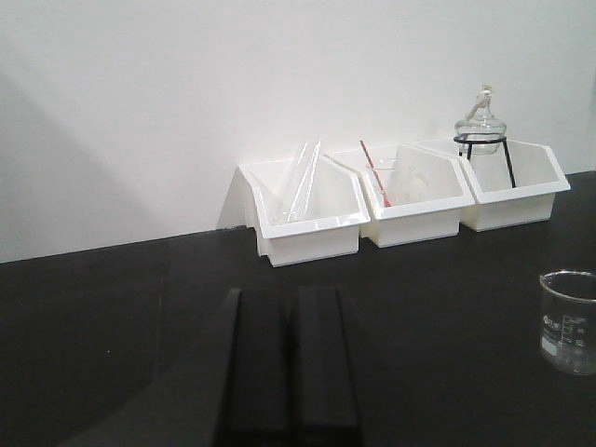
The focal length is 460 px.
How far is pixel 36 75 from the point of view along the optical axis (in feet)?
2.303

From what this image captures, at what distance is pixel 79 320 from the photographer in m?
0.549

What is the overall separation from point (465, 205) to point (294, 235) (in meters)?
0.252

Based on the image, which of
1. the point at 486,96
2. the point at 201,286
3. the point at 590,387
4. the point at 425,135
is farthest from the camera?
the point at 425,135

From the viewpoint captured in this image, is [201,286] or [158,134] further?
[158,134]

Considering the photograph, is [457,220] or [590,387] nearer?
[590,387]

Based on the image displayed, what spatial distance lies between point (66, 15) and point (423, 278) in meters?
0.633

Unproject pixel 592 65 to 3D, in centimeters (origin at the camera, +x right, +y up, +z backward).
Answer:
(60.6, 27.4, -92.1)

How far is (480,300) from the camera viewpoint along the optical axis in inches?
20.25

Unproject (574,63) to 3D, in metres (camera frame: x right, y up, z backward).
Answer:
(0.561, 0.274, -0.909)

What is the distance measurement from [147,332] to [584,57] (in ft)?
3.097

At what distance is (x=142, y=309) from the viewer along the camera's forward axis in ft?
1.844

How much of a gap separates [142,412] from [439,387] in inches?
14.55

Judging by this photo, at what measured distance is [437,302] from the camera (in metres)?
0.518

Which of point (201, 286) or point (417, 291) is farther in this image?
point (201, 286)

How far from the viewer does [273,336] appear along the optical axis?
9.4cm

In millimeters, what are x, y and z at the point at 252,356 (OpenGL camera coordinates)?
(-7, -30, -89)

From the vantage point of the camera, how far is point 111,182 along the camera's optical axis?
2.517 feet

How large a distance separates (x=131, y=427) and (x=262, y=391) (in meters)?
0.023

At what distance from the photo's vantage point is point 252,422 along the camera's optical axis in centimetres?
7.4

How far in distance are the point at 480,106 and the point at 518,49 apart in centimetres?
23.0

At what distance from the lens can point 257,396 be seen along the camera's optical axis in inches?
3.13

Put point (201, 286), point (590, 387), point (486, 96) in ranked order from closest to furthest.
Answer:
point (590, 387) → point (201, 286) → point (486, 96)
